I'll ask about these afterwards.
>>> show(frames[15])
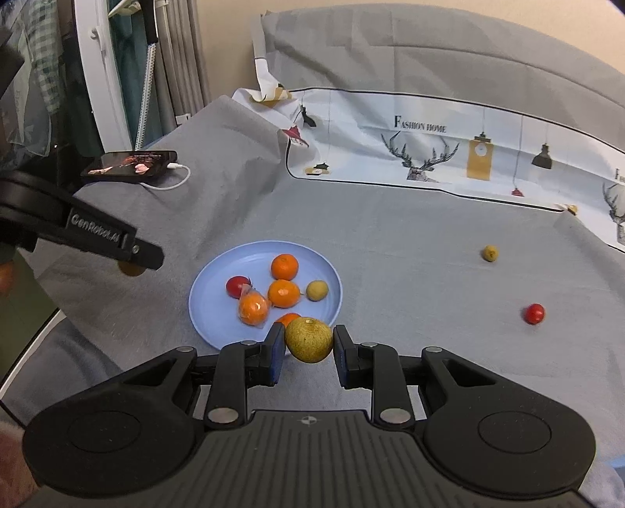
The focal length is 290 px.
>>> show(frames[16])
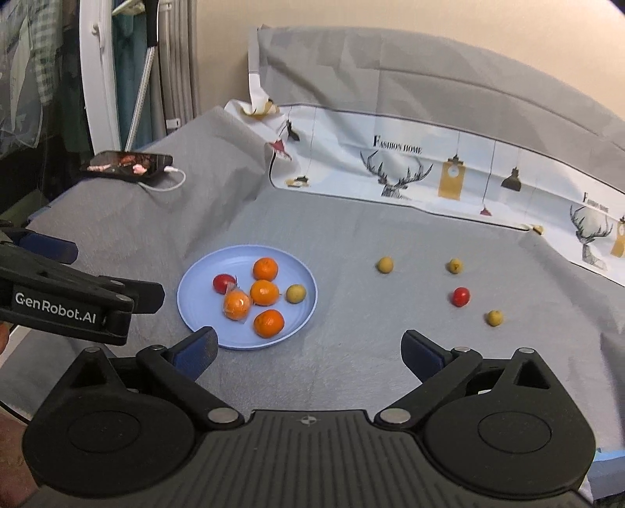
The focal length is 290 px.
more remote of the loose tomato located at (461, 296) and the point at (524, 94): The point at (524, 94)
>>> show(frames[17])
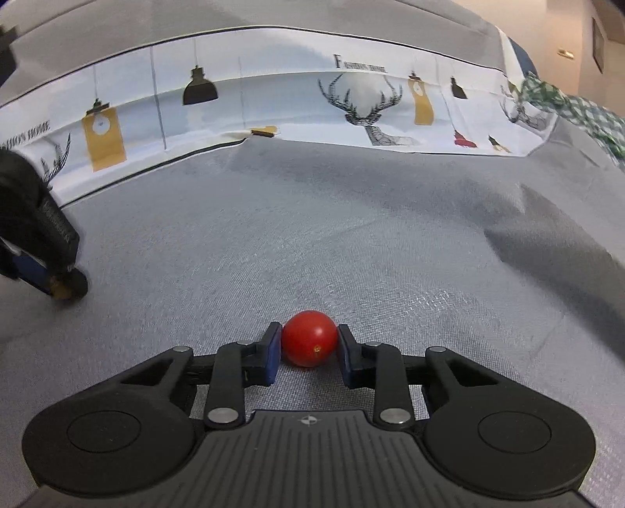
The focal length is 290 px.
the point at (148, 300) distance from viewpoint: 17.7 cm
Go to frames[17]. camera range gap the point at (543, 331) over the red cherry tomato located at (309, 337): 3.5 cm
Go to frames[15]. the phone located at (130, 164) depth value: 36.0 cm
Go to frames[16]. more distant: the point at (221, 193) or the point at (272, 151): The point at (272, 151)
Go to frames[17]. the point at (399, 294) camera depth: 19.4 cm
